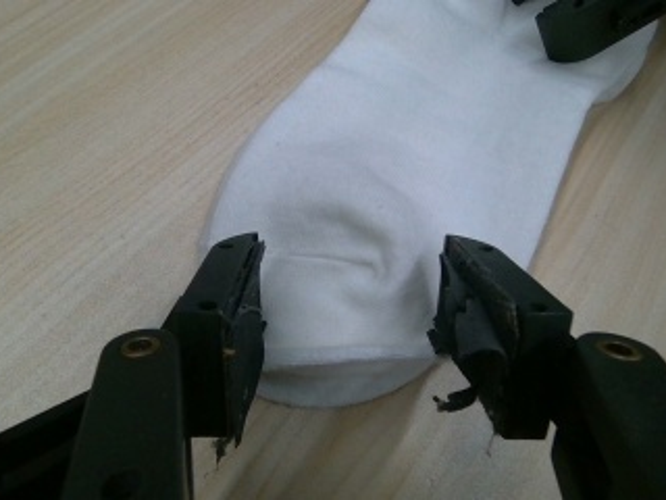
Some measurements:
Depth of pixel [488, 428] from the viewer? Roughly is fine.
~4 inches
What depth does the camera see pixel [275, 69] at? Roughly is fine.
~6 inches
I need to know if pixel [321, 448] is closer than 1.7 inches to the camera.
no
